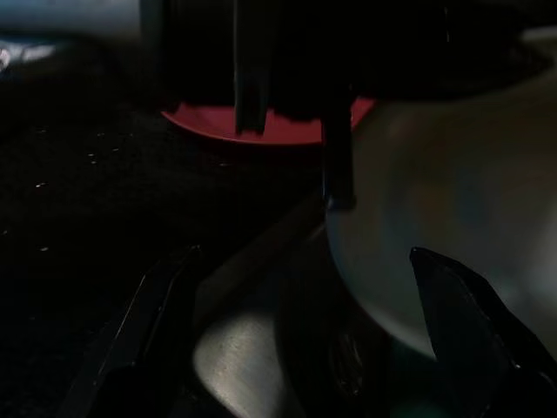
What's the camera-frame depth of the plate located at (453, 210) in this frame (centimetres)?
about 15.9 cm

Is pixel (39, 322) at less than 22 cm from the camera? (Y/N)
Y

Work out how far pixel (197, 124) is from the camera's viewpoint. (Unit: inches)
about 10.7 in

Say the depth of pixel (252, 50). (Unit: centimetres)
about 7.8 cm

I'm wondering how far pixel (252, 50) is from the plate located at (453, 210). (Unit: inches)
about 4.9 in

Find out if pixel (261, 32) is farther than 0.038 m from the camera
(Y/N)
Y

